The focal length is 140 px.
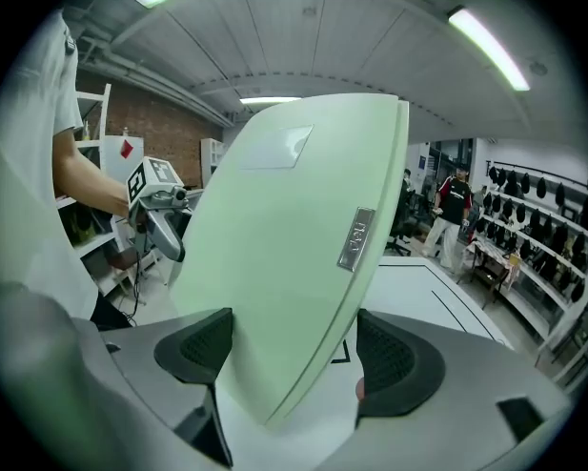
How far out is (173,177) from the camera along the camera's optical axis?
20.6 centimetres

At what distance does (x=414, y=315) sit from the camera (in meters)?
0.199

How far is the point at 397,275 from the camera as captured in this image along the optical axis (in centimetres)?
30.8

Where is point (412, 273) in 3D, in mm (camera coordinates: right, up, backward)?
(316, -99, -315)

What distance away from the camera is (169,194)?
0.638 ft

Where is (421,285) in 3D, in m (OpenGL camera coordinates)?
(0.308, -0.119, -0.269)

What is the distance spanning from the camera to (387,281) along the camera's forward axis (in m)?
0.286

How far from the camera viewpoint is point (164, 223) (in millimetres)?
165

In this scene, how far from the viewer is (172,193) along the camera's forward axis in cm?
19.7

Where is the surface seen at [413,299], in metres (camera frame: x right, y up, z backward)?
(0.248, -0.132, -0.233)

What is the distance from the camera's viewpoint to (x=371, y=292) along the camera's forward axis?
0.258m

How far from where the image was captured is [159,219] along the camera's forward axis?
6.38 inches
